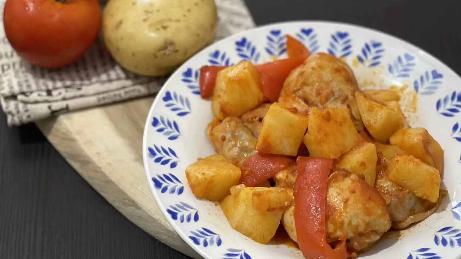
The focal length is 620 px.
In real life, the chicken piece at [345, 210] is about 8.6 cm long.
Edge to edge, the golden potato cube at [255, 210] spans 4.5 cm.
